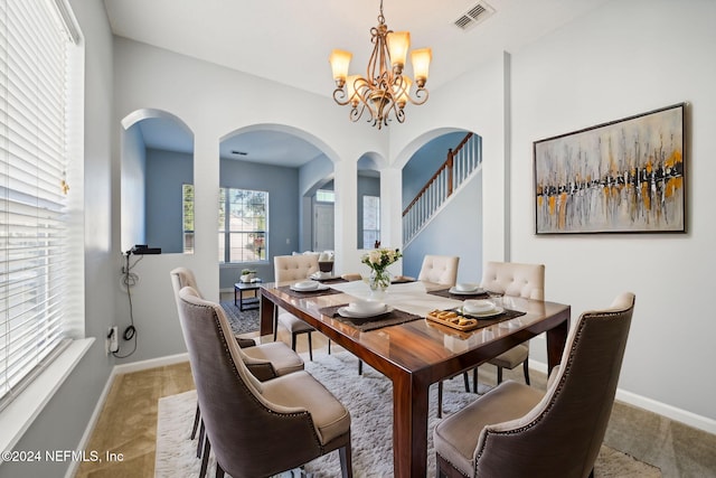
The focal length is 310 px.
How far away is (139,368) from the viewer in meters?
2.76

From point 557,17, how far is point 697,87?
114 centimetres

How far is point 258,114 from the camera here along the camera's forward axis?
3422 millimetres

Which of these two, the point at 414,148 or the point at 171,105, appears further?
the point at 414,148

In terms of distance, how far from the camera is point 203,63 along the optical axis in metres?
3.11

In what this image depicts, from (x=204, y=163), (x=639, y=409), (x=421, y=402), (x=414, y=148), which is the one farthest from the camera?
(x=414, y=148)

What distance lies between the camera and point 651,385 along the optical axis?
2174 millimetres

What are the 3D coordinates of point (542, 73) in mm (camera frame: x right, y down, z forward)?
(1649, -1483, 2766)

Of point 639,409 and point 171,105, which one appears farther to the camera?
point 171,105

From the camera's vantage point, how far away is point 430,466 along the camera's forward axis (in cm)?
163

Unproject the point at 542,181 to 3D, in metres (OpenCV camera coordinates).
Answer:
(1.64, -0.51, 2.74)

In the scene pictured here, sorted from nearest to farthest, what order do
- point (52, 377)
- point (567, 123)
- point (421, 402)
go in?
point (421, 402)
point (52, 377)
point (567, 123)

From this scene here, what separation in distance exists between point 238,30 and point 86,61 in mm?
1246

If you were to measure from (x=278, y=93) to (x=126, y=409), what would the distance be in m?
3.25

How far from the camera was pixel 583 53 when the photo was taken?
2.50 m

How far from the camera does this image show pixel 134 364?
2750mm

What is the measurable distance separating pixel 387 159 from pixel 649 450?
12.5ft

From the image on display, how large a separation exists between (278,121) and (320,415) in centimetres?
319

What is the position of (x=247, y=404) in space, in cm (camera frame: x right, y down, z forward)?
(-35, 53, 99)

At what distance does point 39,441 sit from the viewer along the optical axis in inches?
46.1

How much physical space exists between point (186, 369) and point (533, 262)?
10.9 feet

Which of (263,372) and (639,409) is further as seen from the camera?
(639,409)

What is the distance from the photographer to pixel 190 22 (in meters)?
2.56
